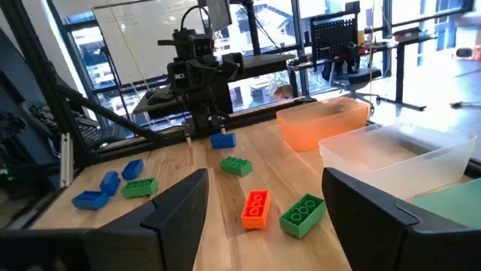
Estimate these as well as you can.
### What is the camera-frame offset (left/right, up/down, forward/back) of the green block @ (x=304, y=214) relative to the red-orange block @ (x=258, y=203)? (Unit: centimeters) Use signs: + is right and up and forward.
+6.0, -0.3, -4.1

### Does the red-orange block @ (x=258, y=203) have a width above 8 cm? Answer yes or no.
no

